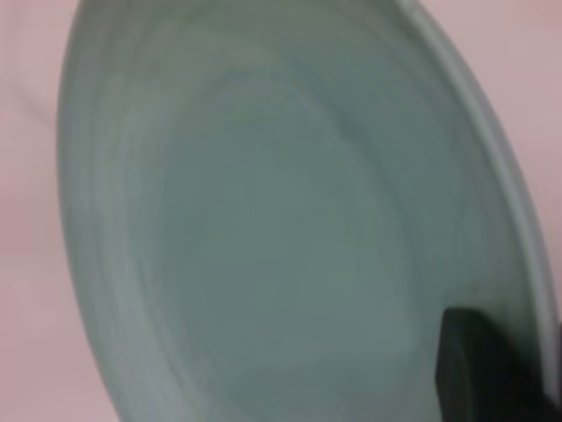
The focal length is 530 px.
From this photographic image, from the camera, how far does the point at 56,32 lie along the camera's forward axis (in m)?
0.408

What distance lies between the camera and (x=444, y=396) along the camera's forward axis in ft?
0.386

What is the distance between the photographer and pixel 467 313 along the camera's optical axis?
12.2cm

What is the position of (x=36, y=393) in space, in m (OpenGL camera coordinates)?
(-0.143, -0.106, -0.321)

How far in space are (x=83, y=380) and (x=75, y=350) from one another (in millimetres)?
19

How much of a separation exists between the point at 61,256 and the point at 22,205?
0.048m

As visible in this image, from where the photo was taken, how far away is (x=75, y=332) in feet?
1.097

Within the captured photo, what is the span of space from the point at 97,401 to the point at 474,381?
0.281 m

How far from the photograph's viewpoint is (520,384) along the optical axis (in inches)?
3.74

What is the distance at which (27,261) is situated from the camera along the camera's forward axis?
1.142ft

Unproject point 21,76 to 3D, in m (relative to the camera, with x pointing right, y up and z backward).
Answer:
(-0.188, 0.102, -0.397)

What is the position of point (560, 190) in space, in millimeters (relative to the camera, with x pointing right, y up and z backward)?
(158, 14, -299)

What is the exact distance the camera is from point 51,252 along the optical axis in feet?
1.148

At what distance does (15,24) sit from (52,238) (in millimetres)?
180

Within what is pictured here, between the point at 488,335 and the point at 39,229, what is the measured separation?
1.042 feet

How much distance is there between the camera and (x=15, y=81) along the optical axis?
0.396 metres

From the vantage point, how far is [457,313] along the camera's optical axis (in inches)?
4.80
